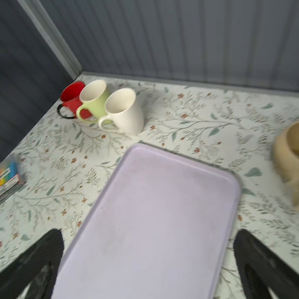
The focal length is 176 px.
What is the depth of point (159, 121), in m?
0.489
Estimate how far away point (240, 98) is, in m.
0.445
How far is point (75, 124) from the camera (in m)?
0.595
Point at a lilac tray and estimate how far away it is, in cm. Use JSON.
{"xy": [151, 216], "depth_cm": 35.2}
